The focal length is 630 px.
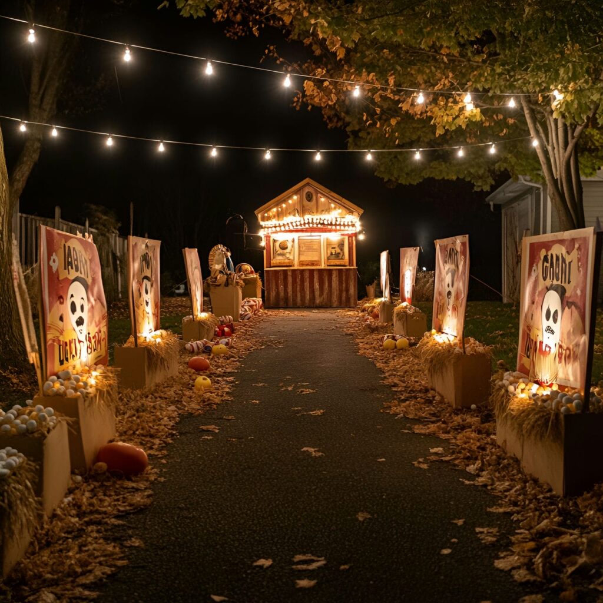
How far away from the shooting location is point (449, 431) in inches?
232

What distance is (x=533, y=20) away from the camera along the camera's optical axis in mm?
9133

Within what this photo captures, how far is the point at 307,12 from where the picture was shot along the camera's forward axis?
39.3 feet

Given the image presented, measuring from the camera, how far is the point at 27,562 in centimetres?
324

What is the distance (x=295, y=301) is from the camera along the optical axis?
2102 centimetres

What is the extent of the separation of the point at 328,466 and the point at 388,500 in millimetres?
819

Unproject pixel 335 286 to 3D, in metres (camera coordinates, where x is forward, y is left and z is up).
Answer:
(20.95, -1.15, 0.50)

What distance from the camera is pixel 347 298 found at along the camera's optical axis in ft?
69.0

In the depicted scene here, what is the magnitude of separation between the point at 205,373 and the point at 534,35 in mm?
7097

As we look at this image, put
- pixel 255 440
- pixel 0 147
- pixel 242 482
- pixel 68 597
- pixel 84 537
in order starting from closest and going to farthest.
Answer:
1. pixel 68 597
2. pixel 84 537
3. pixel 242 482
4. pixel 255 440
5. pixel 0 147

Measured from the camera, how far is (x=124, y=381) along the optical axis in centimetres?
730

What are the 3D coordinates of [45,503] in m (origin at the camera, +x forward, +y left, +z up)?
(3.71, 1.52, -1.20)

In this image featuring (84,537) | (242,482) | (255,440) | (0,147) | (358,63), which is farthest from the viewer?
(358,63)

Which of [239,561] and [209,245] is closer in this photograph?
[239,561]

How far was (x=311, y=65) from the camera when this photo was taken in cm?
1692

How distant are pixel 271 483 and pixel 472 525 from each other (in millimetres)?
1468

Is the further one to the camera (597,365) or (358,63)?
(358,63)

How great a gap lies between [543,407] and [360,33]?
29.4 feet

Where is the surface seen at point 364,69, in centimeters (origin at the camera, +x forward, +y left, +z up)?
(1348, -136, 500)

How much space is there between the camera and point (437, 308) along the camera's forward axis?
8.21 meters

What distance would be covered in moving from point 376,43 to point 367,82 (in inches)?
49.9

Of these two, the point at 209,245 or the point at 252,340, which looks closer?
the point at 252,340

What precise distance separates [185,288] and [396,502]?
27445 mm
